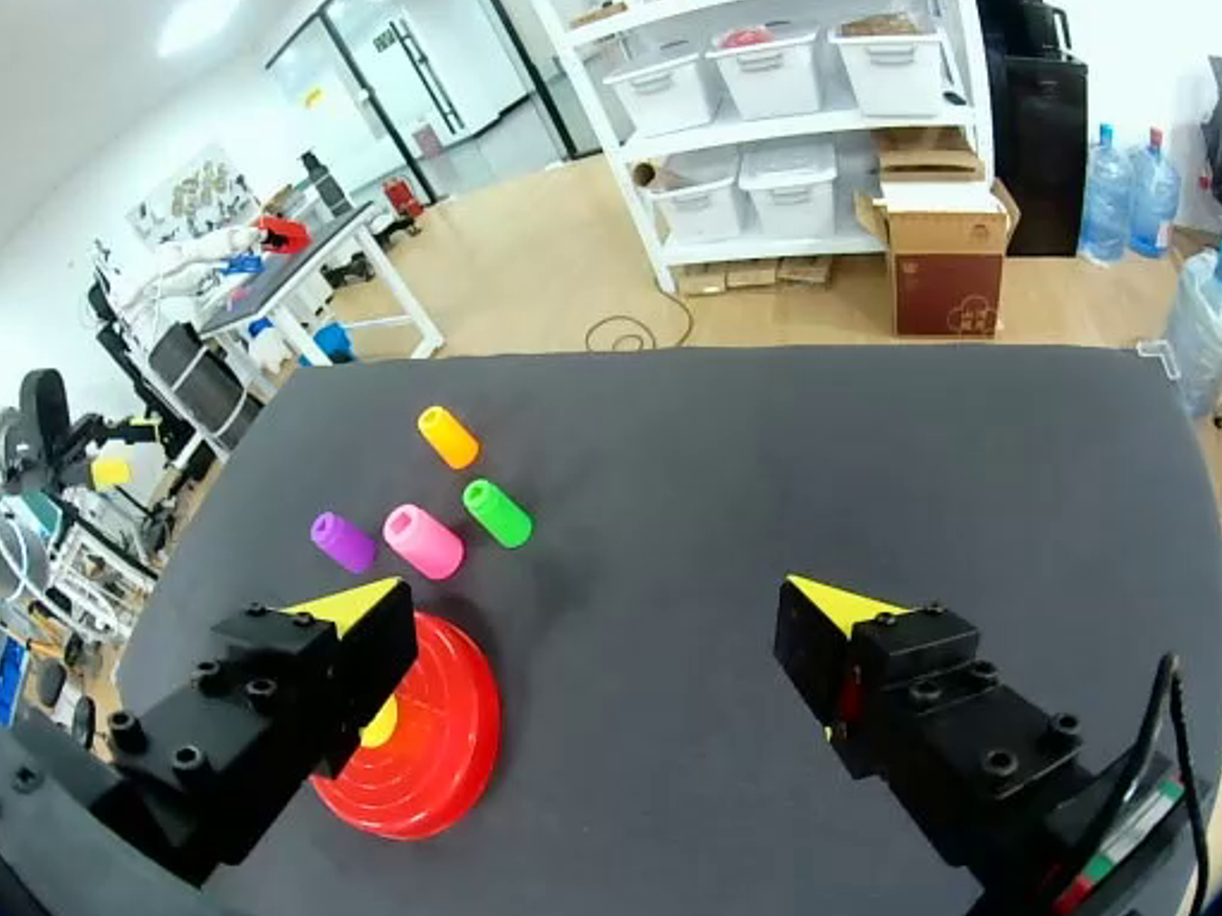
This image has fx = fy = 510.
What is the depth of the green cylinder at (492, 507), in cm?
36.8
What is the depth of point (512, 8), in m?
3.13
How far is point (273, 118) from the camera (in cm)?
347.6
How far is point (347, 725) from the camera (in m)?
0.07
